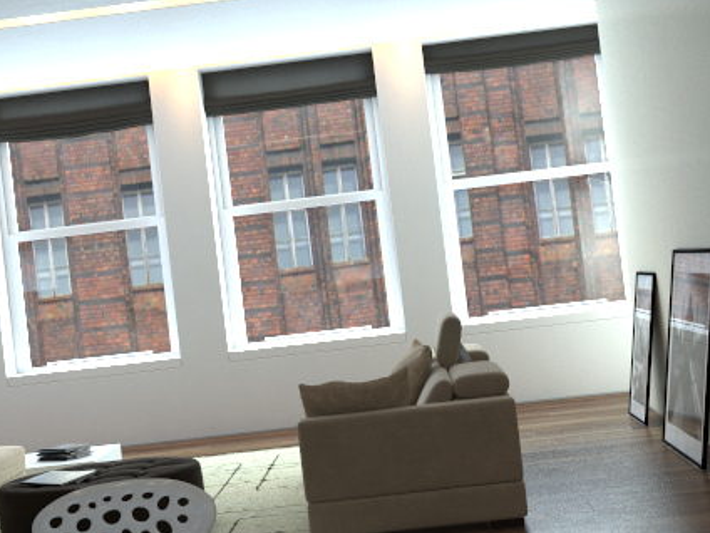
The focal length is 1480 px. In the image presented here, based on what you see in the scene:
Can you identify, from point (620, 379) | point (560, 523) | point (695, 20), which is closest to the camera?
point (560, 523)

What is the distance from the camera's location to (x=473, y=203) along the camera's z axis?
12333 millimetres

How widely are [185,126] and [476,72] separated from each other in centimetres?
246

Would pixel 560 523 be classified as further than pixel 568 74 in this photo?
No

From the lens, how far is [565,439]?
31.4 feet

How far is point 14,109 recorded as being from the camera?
40.7 feet

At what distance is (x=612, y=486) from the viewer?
761 cm

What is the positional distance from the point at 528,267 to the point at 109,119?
369 cm

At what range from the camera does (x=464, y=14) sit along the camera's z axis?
10900 millimetres

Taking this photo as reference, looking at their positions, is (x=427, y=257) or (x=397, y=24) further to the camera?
(x=427, y=257)

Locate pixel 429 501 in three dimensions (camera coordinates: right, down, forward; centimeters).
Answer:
(34, 107, 679)

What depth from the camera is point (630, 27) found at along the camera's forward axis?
31.5 ft

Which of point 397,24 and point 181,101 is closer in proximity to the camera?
point 397,24

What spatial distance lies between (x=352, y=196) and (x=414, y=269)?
0.85 meters

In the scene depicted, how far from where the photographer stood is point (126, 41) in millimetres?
10275

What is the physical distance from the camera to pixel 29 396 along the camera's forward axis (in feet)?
39.8

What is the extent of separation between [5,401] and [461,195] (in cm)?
411

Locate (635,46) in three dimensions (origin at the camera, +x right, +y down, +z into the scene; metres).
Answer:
(1.79, -1.41, 9.50)

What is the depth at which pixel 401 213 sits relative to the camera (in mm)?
12018

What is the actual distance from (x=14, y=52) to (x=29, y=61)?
44cm

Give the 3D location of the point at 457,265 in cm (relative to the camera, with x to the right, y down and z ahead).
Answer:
(85, -1, 1233)

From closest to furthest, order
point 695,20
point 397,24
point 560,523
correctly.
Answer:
point 560,523
point 695,20
point 397,24

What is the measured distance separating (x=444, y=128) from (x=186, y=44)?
8.51 ft
